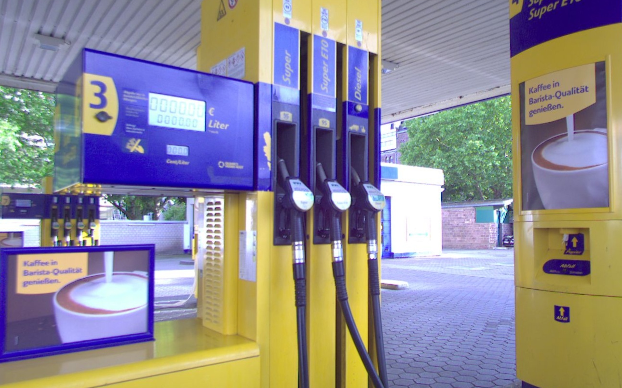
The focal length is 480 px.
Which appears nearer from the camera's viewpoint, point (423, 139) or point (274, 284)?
point (274, 284)

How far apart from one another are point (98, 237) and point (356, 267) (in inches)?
209

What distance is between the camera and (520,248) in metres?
3.65

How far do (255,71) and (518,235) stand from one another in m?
2.96

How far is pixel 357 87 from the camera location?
6.37ft

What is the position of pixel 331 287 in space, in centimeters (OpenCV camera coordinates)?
(47, 195, 1033)

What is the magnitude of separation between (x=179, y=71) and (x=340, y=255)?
30.6 feet

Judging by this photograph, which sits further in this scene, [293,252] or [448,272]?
[293,252]

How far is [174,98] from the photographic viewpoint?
1.57m

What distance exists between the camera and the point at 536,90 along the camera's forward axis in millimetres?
3559

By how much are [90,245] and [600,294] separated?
10.6 metres

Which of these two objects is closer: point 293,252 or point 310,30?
point 310,30

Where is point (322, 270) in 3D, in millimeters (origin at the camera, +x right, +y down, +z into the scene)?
(270, 1632, 10570)

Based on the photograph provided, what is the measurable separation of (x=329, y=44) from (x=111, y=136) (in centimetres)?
72

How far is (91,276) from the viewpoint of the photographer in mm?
8088

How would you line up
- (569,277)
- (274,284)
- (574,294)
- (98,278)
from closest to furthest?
(98,278) → (574,294) → (274,284) → (569,277)

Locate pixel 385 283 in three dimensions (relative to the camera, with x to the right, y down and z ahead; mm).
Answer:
(1788, 2071, 11307)

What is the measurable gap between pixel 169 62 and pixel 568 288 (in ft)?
40.7

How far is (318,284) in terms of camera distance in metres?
10.7

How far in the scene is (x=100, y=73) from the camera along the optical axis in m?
1.38

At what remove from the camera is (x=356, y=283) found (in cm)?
1072

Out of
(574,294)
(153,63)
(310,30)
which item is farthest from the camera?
(574,294)

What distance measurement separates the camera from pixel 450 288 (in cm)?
1115
